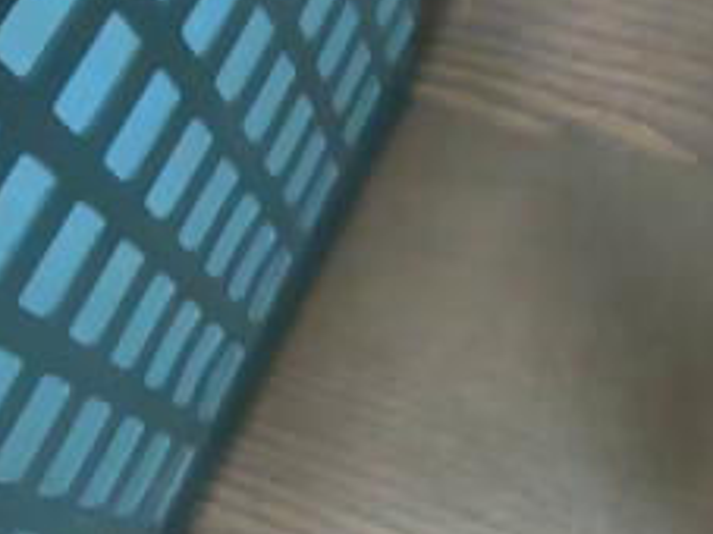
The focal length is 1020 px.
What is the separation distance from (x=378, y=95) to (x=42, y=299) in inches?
6.89

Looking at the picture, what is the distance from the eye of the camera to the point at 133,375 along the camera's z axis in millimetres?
293

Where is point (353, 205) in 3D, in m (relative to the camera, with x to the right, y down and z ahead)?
(0.001, -0.025, 0.420)

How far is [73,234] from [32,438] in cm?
5.2

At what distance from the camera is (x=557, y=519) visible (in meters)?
0.352

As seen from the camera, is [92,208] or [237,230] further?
[237,230]

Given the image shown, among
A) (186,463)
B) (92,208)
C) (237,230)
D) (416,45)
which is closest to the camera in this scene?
(92,208)

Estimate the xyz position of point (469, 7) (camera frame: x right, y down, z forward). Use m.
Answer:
(0.050, -0.112, 0.443)

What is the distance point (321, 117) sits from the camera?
0.343 m

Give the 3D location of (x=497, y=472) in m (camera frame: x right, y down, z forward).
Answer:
(0.051, 0.074, 0.364)

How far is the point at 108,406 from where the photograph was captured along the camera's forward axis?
0.288 metres

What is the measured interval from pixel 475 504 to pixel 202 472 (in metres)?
0.097

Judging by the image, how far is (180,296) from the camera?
0.986 ft

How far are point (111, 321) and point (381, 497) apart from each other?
0.459 ft

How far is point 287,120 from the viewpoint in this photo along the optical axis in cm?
31.9

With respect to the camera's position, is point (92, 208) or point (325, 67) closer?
point (92, 208)

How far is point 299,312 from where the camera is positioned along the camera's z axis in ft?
1.343

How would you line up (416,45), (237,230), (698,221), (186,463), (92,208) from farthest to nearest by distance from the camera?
(416,45)
(698,221)
(186,463)
(237,230)
(92,208)

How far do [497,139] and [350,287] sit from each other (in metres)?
0.084

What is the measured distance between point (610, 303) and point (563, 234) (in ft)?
0.113

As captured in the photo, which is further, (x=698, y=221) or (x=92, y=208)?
(x=698, y=221)

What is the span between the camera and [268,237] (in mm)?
339

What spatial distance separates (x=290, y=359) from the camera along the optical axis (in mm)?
403
